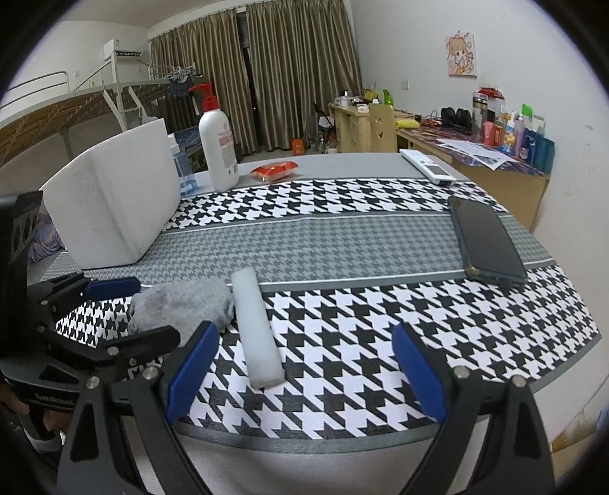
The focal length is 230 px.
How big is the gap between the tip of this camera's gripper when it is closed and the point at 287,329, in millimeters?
40

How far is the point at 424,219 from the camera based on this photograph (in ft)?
0.848

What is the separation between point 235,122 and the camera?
3.209 meters

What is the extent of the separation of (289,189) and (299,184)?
0.022 meters

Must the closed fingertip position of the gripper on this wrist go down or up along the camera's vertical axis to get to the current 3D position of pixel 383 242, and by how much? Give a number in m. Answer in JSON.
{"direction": "up", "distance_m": 0.054}

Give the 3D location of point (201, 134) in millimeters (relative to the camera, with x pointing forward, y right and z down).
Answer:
(313, -167, -203)

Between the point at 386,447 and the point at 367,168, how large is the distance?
1.389 ft

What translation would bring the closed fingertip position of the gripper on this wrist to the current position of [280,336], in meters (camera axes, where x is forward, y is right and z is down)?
(0.031, -0.018, 0.018)

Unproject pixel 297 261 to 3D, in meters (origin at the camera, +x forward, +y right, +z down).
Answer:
(0.221, -0.007, 0.002)

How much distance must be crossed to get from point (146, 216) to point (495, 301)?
0.415 m

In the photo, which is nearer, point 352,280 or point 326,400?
point 326,400

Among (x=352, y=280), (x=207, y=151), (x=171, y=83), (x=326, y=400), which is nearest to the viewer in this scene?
(x=326, y=400)

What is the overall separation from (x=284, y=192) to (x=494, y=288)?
0.308 meters

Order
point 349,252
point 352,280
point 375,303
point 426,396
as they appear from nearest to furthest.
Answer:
1. point 426,396
2. point 375,303
3. point 352,280
4. point 349,252

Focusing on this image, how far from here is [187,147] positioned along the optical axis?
2636 mm

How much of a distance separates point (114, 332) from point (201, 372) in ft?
0.536

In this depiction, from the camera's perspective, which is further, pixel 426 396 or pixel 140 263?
pixel 140 263

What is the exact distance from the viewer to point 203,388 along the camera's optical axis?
129 mm

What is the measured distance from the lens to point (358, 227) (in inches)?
10.10

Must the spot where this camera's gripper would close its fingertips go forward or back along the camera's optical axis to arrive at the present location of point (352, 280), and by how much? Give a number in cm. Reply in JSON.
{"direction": "forward", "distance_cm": 6.6}

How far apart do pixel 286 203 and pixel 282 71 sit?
12.118 ft

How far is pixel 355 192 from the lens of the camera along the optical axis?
0.327m

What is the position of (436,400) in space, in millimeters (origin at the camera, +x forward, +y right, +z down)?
(62, 47, 50)

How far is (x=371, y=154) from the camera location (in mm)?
484

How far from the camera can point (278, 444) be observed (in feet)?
0.331

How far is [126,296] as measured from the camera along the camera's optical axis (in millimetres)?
170

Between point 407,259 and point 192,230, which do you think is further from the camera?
point 192,230
